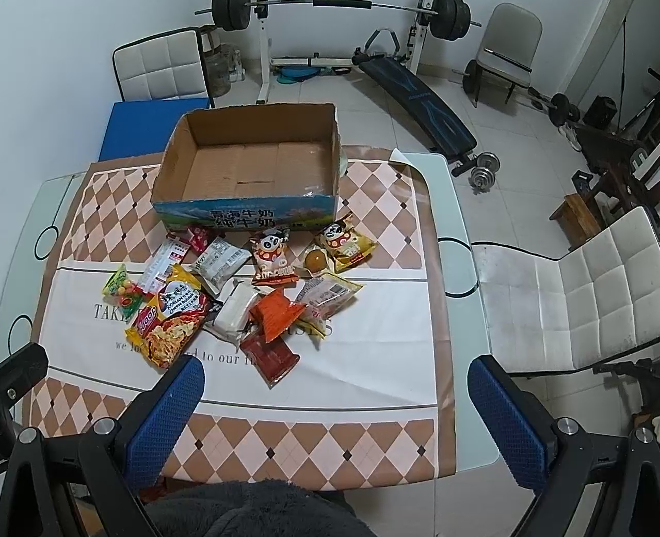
Looking at the diamond-patterned cloth at pixel (287, 437) and the open cardboard box at pixel (245, 211), what sits nearer the lens is the diamond-patterned cloth.
Looking through the camera, the dark red packet at pixel (274, 357) is about 52 centimeters away.
From the camera's viewpoint, the farther of the orange packet at pixel (276, 311) and the spot at (427, 169) is the spot at (427, 169).
Between the yellow noodle pack at pixel (168, 329) and the spot at (228, 3), the one that comes first in depth is the yellow noodle pack at pixel (168, 329).
When the green candy bag at pixel (120, 286) and the spot at (207, 124) are compared by camera distance, the farther is the spot at (207, 124).
Judging by eye, the spot at (514, 79) is 171 centimeters from the camera.
